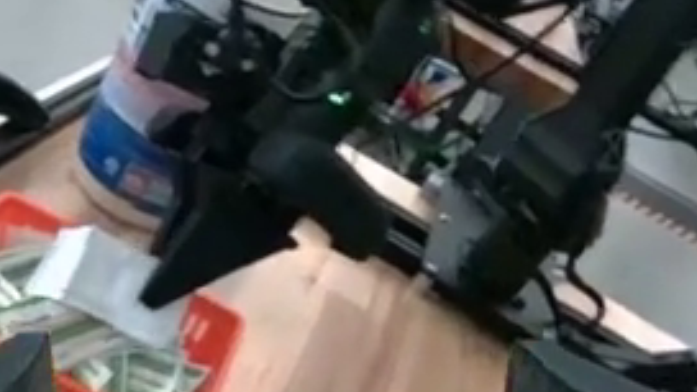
**In this picture, how far from the camera is the surface at column 308, row 124? Give it in millimeters.**
399

**Which of the surface at column 608, row 80 or the surface at column 534, row 370 is the shorter distance from the camera?**
surface at column 534, row 370

**Which sits in front relative to the camera, the surface at column 106, row 283 or the surface at column 672, row 32?**
surface at column 106, row 283

**how far apart the surface at column 352, row 283 and the surface at column 608, row 80
Give it in millimeters.**
238

**does the surface at column 42, row 98 exceed 400 millimetres in distance from the camera
Return a boolean.**
True

**The surface at column 352, row 283 is how far from the camera? Give it in millimeters.**
663

**Can you estimate how far the surface at column 106, row 283 is from the surface at column 308, row 124? Give it in millimeters.**
130

